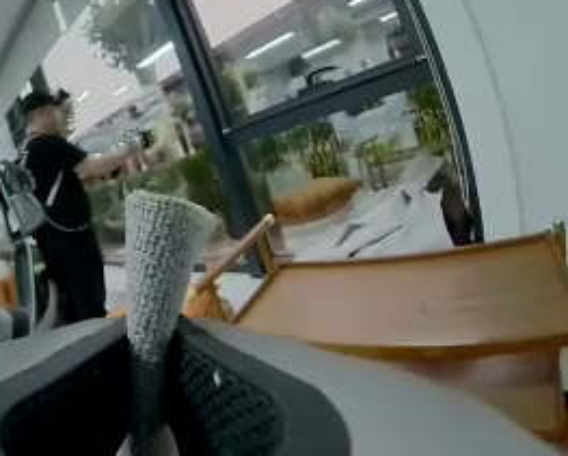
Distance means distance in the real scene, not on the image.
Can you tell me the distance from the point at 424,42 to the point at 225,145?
862mm

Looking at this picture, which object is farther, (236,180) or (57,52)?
(57,52)

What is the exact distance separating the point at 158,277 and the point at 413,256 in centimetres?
76.6

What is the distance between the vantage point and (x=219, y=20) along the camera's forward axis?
1.198m

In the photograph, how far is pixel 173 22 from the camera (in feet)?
3.924

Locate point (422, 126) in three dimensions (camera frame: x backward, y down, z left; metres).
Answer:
(-1.213, -0.346, -0.521)

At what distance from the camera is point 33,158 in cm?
114.9

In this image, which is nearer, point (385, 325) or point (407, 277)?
point (385, 325)

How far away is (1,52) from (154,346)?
3.417 metres

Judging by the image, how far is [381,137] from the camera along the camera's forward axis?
4.225ft

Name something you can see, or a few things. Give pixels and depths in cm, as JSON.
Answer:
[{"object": "grey cloth", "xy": [156, 253], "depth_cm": 9.0}]

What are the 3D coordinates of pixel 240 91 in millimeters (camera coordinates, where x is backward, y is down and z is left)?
(-1315, -572, 158)

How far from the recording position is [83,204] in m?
1.346

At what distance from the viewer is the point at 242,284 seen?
1546 millimetres

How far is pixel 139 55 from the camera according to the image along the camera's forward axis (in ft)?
4.681

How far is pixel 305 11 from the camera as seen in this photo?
41.92 inches

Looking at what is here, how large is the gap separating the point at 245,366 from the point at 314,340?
59.2 cm

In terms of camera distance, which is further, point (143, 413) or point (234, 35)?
point (234, 35)
